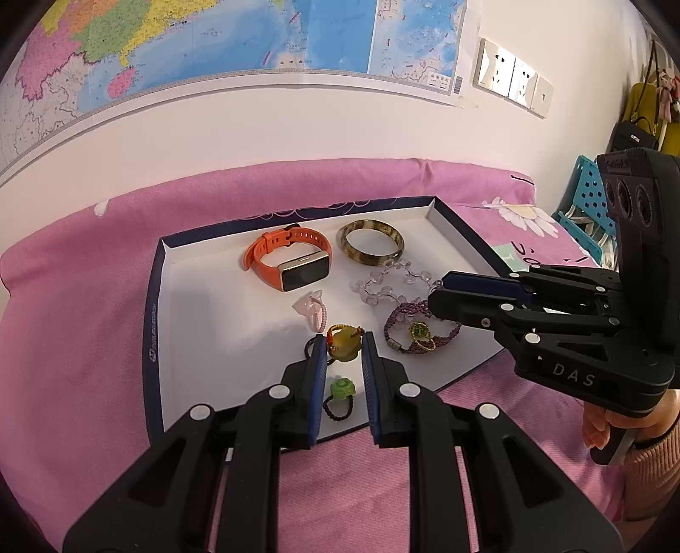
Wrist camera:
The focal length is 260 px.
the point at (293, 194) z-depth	29.4 cm.
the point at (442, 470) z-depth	4.6 cm.
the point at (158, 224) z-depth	24.1 cm.
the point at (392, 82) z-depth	25.4 cm.
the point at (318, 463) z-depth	12.0 cm.
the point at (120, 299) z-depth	17.3 cm.
